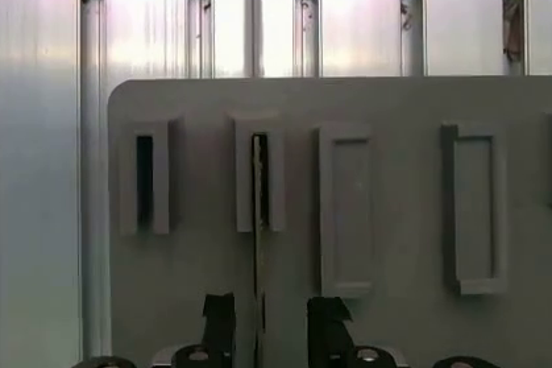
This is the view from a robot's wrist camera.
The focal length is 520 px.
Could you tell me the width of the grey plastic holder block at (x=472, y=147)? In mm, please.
20
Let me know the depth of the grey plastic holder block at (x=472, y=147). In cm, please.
18.0
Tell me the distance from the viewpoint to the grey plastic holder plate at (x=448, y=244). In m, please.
0.184
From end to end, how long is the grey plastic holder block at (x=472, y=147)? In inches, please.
2.3
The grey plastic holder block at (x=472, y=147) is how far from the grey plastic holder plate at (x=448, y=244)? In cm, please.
3.6
